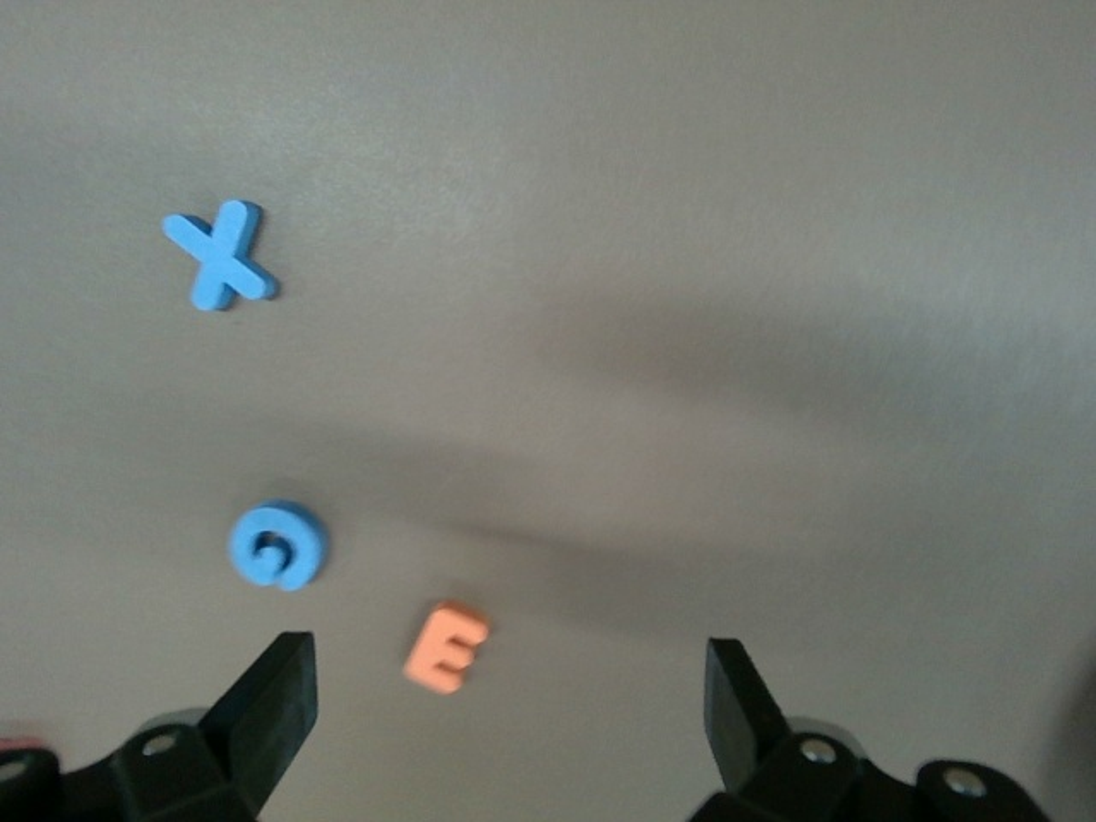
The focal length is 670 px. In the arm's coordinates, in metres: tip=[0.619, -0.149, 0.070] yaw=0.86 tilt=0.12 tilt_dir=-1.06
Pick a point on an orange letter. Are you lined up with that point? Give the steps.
Orange letter: pixel (454, 629)
Going straight down, the gripper lands at: (533, 548)
Offset right in the picture: about -0.028 m
Offset up in the picture: about -0.028 m
Picture right, in the arm's axes = (cos(yaw), sin(yaw)) = (cos(0.86), sin(0.86)) = (0.652, 0.758)
Picture up, in the arm's axes = (-sin(yaw), cos(yaw)) = (-0.758, 0.652)
Move = offset right * picture right + offset up * picture up = -0.028 * (0.652, 0.758) + (-0.028) * (-0.758, 0.652) = (0.003, -0.039) m
New position = tip + move = (0.619, -0.149) + (0.003, -0.039) = (0.622, -0.188) m
Length of the move = sqrt(0.003^2 + (-0.039)^2) = 0.039 m
Lined up (within 0.02 m)? 0.039 >= 0.02, so no
